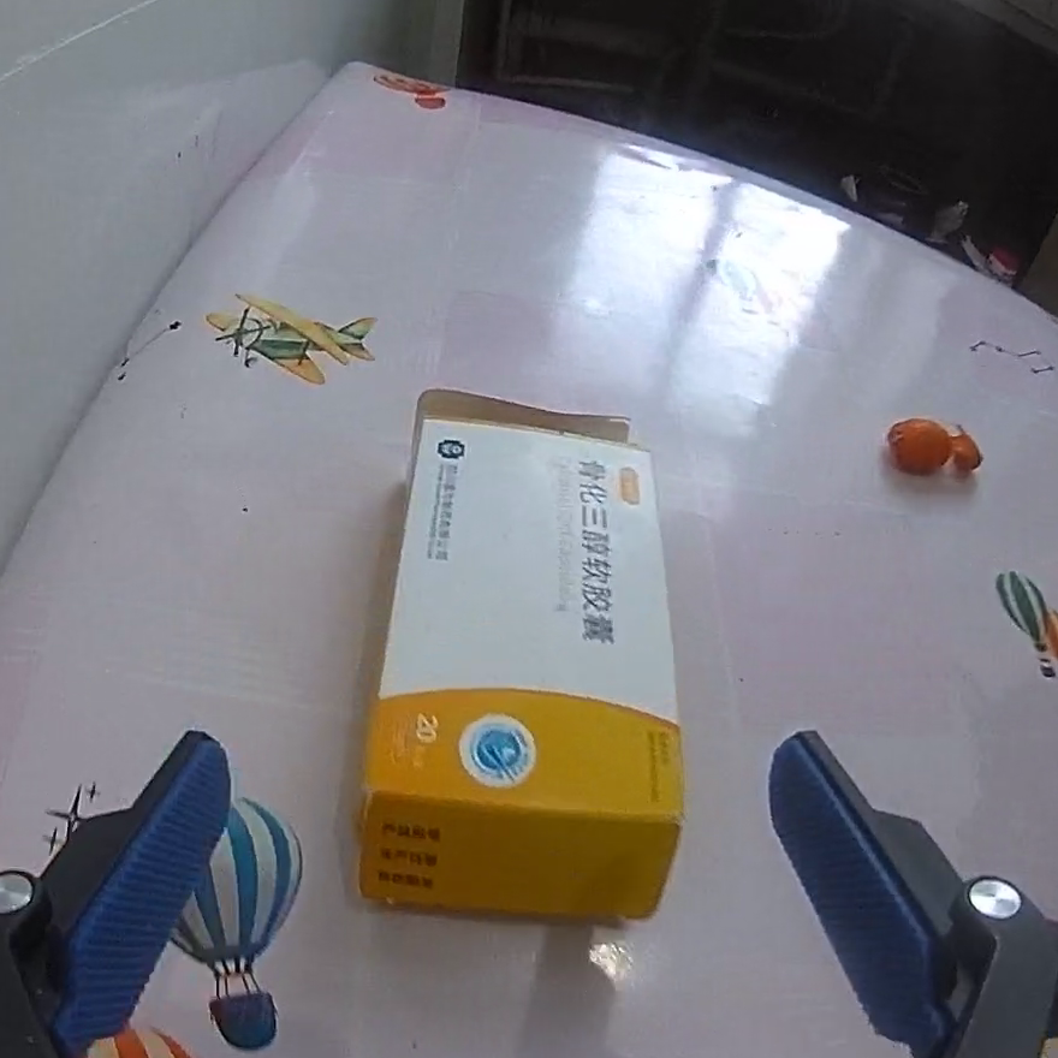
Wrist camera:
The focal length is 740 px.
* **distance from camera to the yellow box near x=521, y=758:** 0.155 meters
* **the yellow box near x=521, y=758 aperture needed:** 0.069 meters
